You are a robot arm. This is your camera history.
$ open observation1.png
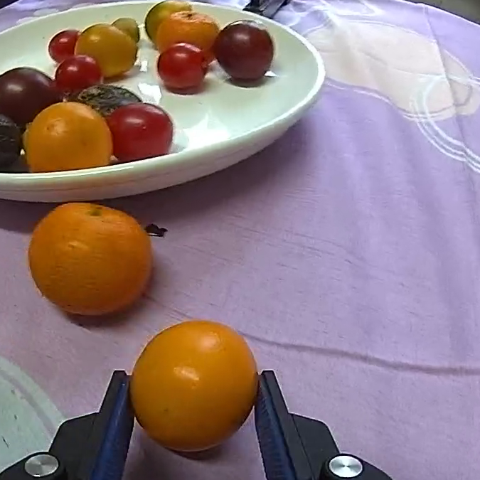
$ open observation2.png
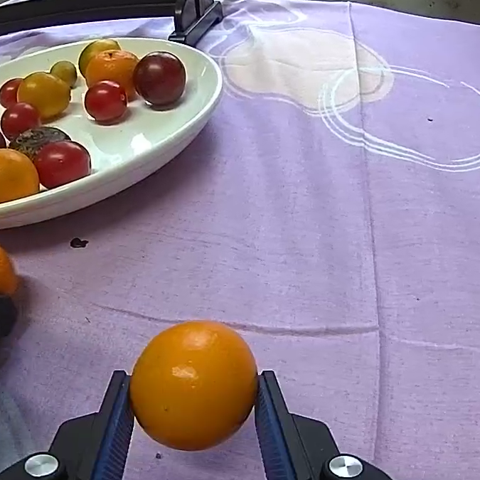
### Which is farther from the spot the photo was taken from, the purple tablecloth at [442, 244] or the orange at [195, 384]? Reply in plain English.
Seen from the camera, of the purple tablecloth at [442, 244] and the orange at [195, 384] the further one is the purple tablecloth.

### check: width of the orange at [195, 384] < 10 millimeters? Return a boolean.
false

